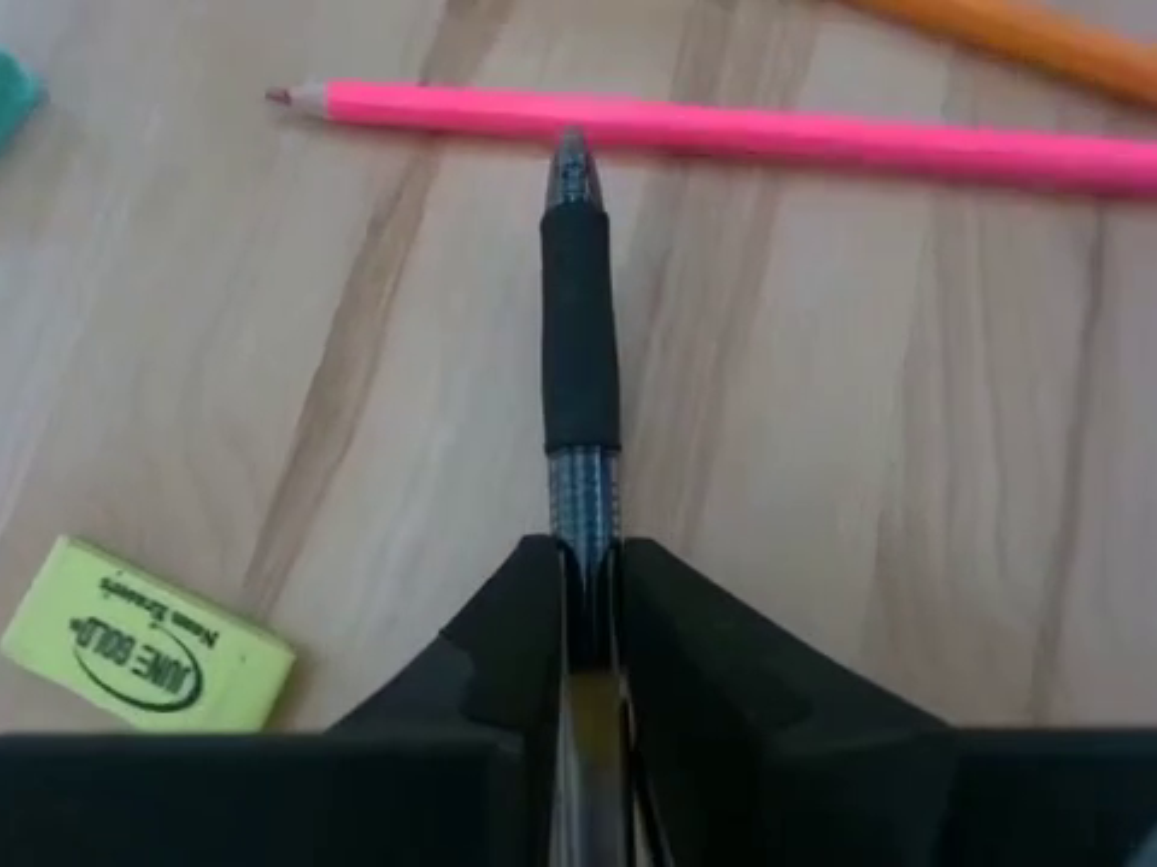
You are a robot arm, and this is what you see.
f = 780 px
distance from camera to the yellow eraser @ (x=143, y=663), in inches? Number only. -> 4.7
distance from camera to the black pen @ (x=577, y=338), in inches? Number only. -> 4.4
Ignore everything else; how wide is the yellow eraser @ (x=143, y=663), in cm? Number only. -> 2.1
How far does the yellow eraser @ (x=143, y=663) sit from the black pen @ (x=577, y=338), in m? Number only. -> 0.082
